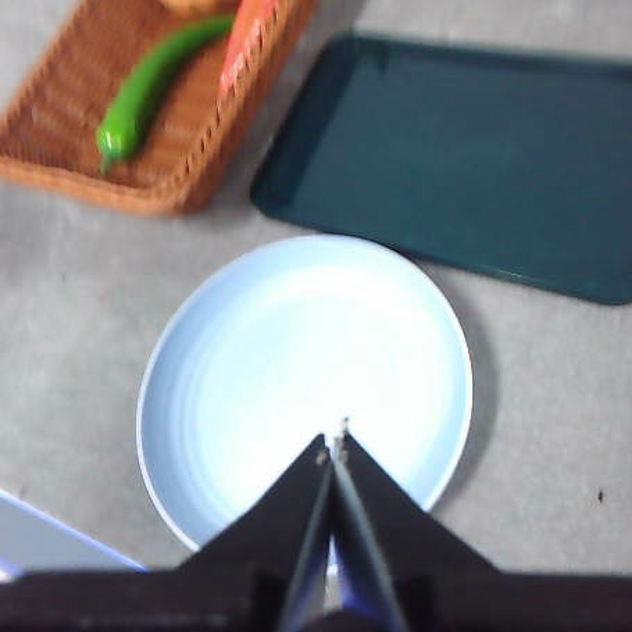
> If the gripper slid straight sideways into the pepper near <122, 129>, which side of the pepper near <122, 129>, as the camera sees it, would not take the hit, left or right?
left
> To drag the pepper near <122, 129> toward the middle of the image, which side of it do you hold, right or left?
right
